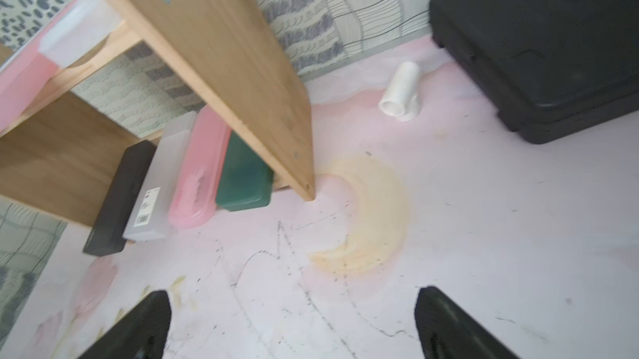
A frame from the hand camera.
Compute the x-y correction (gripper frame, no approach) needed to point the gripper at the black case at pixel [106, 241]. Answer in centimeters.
Move 28.6 cm to the left and 21.0 cm down.
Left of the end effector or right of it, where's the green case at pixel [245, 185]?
Left, no doubt.
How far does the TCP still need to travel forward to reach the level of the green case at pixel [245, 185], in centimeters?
Approximately 21.0 cm.
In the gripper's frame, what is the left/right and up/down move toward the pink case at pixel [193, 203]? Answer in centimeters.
To line the gripper up with the pink case at pixel [193, 203] in its own frame, it should move 13.5 cm to the left and 13.4 cm down.
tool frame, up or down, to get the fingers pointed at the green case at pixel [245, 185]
In the tool frame, pointing straight at the green case at pixel [245, 185] requires the gripper to move down.
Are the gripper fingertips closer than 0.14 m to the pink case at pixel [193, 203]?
no
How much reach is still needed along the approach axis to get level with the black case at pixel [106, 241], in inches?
Approx. 9.5 in.
